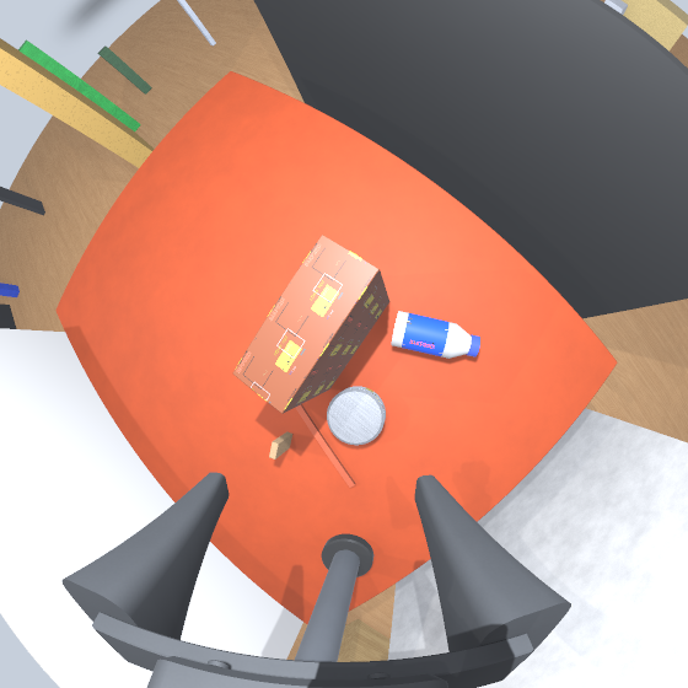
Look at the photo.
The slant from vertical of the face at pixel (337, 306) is 90°.
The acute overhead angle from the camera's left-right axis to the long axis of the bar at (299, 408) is 56°.
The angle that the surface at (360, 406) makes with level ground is 0°.
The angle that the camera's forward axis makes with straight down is 11°.
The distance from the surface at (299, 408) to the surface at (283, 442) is 6.1 cm.
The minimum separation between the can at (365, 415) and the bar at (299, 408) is 2.6 cm.
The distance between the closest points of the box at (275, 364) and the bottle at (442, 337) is 2.1 cm.
